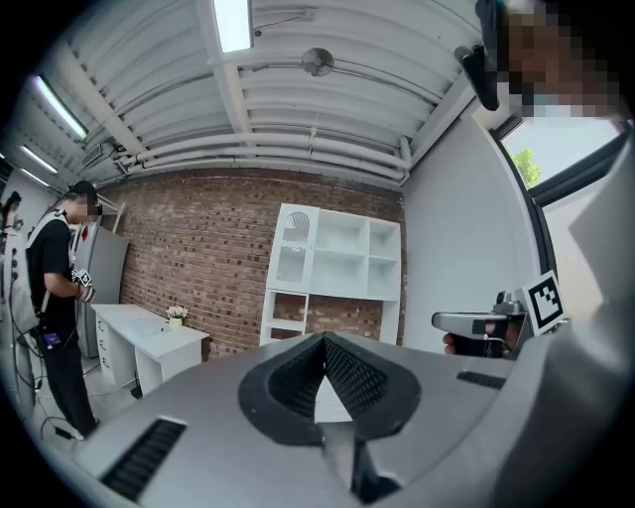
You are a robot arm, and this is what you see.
In this image, the depth of the point at (x=284, y=239) is roughly 1.04 meters.
The point at (x=339, y=299) sits 1.31 meters from the camera.
The point at (x=284, y=239) and the point at (x=288, y=124) sit about 1.30 meters from each other.
